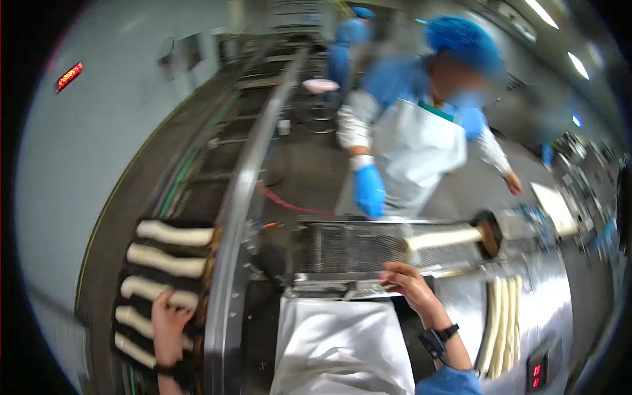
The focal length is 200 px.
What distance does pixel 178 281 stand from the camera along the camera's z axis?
16.74 inches

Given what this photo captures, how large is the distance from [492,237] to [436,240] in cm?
26.5

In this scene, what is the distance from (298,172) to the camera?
1.544m

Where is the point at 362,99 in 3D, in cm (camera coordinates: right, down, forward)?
(12.4, -34.3, 58.2)

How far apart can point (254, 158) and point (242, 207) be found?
0.788 ft

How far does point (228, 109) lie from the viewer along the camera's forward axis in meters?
1.390

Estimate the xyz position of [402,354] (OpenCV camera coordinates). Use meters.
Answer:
(0.246, 0.464, 0.472)

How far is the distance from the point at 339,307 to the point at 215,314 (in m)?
0.413

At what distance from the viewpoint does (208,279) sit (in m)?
0.445

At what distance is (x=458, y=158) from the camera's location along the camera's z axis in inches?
22.94

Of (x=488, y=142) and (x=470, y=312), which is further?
(x=488, y=142)

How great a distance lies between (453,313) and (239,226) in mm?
741

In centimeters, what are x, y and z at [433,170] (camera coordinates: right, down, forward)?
(38.3, -12.2, 62.4)

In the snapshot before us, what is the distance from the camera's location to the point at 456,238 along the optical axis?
619 mm

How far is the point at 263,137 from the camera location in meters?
0.863

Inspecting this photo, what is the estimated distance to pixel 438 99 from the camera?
486 mm

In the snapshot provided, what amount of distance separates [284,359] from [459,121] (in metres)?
0.933

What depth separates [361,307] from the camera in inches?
25.74

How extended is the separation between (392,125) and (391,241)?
0.359 meters
